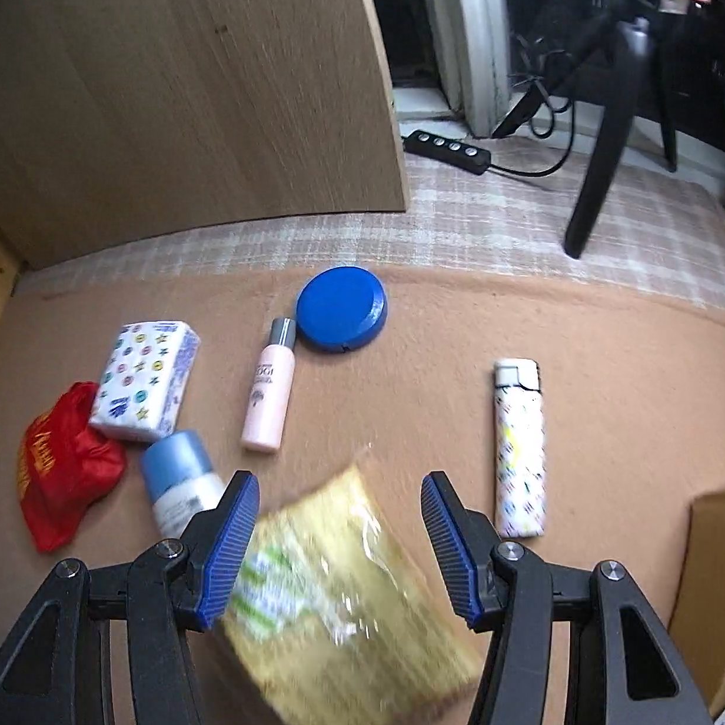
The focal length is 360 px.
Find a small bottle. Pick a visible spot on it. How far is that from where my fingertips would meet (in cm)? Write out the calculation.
Where the fingertips would meet: pixel (341, 485), depth ≈ 12.9 cm
Small bottle: pixel (269, 389), depth ≈ 18.1 cm
Ahead = object depth - fingertip depth = 18.1 - 12.9 = 5.2 cm
Right of the fingertips ≈ -3.5 cm
Down from the fingertips ≈ -3.4 cm
Distance = √(ahead² + right² + down²) = √(5.2² + (-3.5)² + (-3.4)²) = 7.1 cm
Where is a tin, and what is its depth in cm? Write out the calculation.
Position in the image: (341, 309)
Edges: (295, 309), (387, 309)
Apparent span = 387 - 295 = 92 px
Actual span ≈ 5.1 cm
Distance from the camera = focal length · actual span / apparent span = 360 · 5.1 / 92 = 20.0 cm
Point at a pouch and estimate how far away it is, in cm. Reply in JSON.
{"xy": [57, 465], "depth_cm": 18.0}
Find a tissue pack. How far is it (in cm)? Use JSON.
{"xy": [146, 385], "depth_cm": 18.9}
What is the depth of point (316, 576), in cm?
12.2
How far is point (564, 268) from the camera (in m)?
0.18
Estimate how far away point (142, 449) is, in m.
0.22
